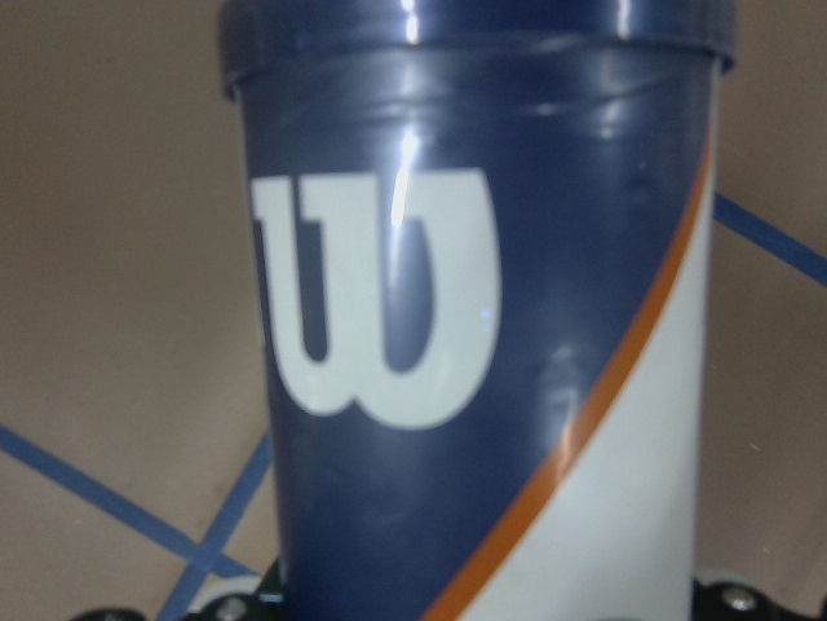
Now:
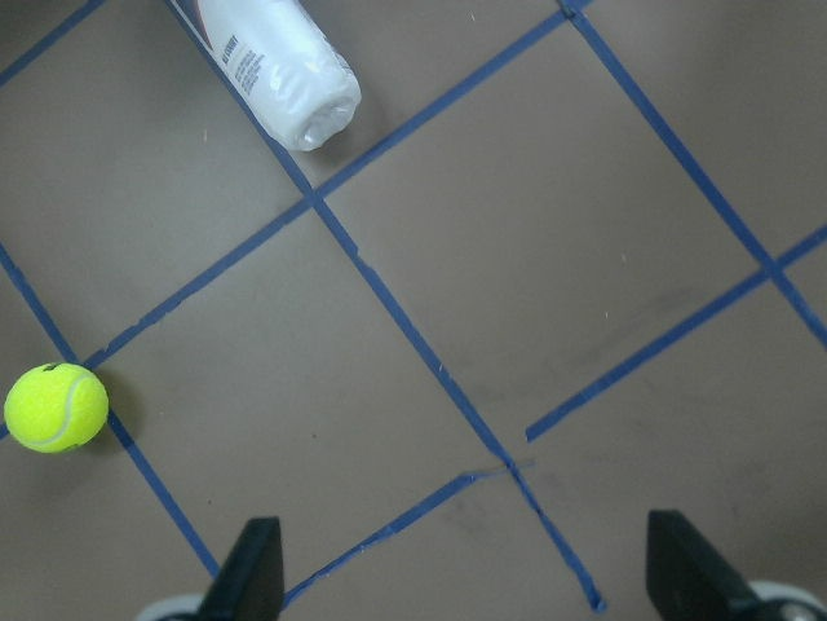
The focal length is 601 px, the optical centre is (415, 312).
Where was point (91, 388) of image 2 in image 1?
out of view
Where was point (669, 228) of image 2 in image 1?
[807, 374]
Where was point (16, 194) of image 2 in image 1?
out of view
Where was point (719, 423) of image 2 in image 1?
out of view
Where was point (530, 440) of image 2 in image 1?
out of view
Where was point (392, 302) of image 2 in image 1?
out of view
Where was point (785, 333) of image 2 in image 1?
out of view
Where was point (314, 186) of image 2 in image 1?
[194, 535]
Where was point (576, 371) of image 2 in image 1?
out of view
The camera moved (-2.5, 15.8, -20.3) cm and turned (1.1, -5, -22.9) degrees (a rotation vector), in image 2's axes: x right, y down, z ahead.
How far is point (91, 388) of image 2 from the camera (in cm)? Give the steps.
Same point in image 1: out of view, so can't triangulate
Estimated depth ≈ 45.0 cm
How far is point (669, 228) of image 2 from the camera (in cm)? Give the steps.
Same point in image 1: (807, 374)
Lens distortion: small
Without the rotation = (807, 374) rotated by (-1.1, 5, 22.9) degrees = (825, 558)
Disparity in y = 558 - 228 = 330 px
Pixels from centre = 558 - 312 = 246 px
Depth = (focal length * move down - pixels from centre * move ahead) / disparity = (601 * 15.8 - 246 * (-20.3)) / 330 = (9495.8 - (-4993.8)) / 330 = 14489.6 / 330 = 43.9 cm
